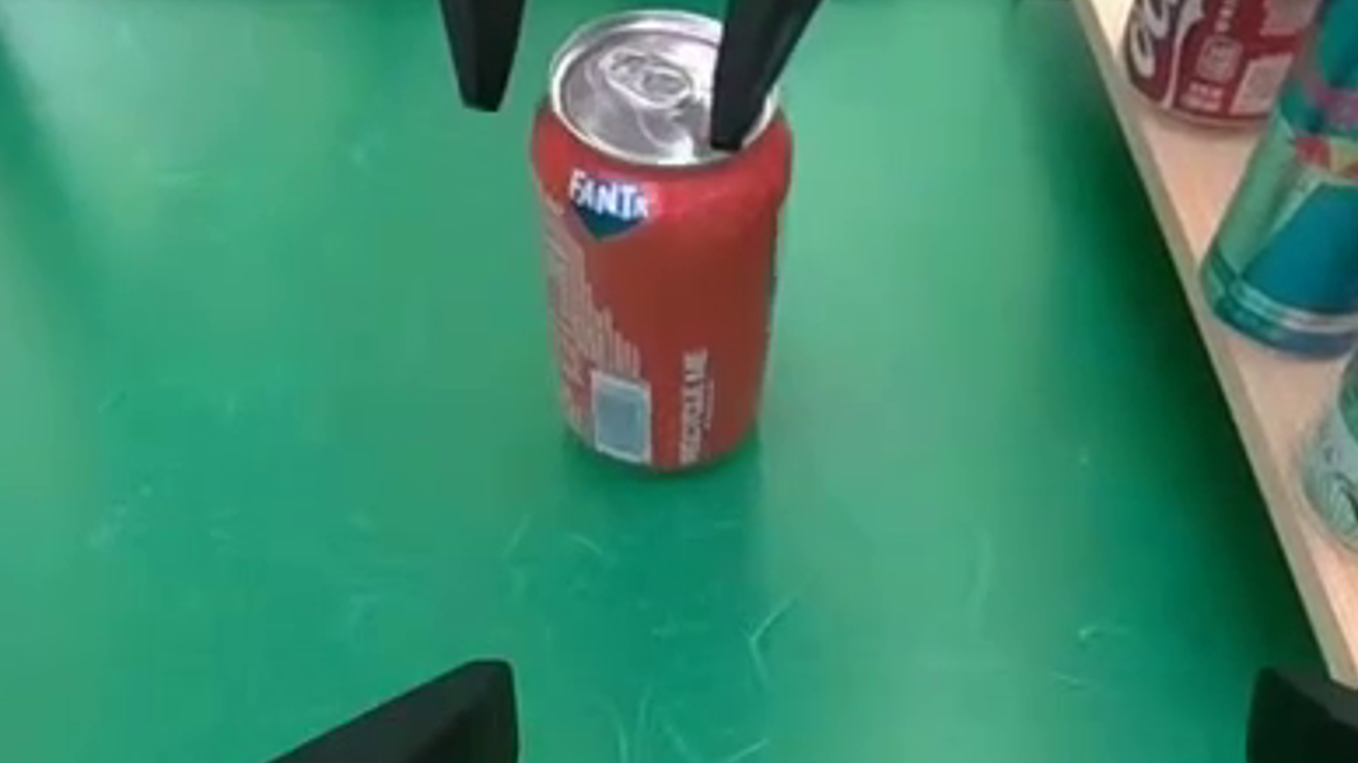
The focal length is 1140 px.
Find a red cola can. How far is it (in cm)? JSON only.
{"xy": [656, 204], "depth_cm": 27.2}
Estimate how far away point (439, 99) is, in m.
0.467
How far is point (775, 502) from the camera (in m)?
0.355
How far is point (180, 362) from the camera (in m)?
0.377
